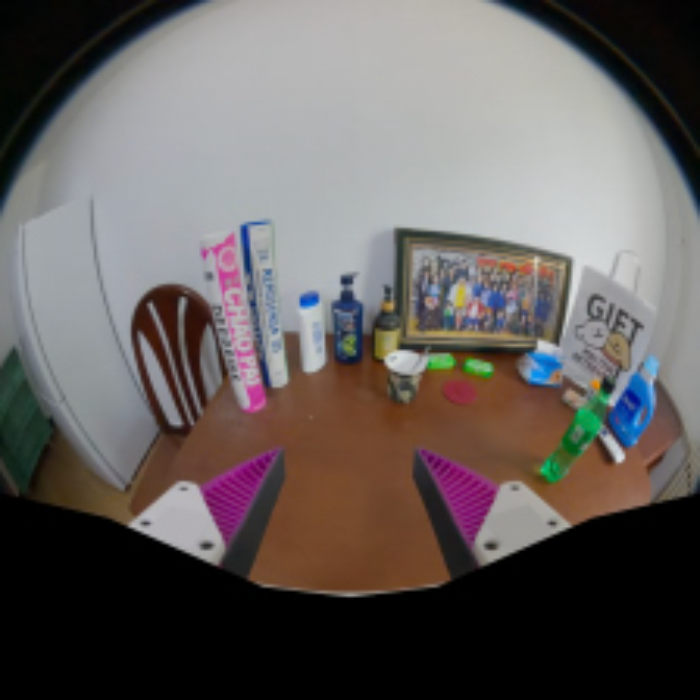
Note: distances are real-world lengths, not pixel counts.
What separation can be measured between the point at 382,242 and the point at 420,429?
52.4cm

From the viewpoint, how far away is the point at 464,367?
0.739m

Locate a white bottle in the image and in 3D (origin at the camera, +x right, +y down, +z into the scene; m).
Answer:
[310, 329], at (-0.096, -0.047, 0.663)

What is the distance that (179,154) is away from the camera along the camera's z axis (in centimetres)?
58.3

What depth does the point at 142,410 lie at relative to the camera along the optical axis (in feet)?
3.829

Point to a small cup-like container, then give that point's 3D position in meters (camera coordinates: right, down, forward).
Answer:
(404, 376), at (0.115, 0.058, 0.571)

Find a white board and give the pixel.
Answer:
(89, 329)

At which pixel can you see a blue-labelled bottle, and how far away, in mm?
(348, 323), 688 mm

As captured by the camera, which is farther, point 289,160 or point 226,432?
point 289,160

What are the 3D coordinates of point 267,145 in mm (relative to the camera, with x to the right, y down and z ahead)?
(-243, -594, 601)

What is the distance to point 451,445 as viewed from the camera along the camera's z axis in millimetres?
511

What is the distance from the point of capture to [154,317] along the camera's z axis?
73.6 cm

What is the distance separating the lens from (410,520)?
0.376 m

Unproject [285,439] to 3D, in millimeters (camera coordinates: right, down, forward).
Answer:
(-133, 185, 533)

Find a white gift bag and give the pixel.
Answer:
(607, 323)

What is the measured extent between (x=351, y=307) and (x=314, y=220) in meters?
0.297

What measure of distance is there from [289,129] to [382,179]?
319mm

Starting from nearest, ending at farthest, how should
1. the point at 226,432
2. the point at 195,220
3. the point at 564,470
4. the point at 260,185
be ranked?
the point at 564,470 → the point at 226,432 → the point at 260,185 → the point at 195,220

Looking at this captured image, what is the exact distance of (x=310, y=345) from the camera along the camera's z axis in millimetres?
684

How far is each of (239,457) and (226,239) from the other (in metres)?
0.410

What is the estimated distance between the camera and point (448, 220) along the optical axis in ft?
2.301

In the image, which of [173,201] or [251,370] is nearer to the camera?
[251,370]

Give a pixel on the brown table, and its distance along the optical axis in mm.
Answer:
(345, 454), 502 mm
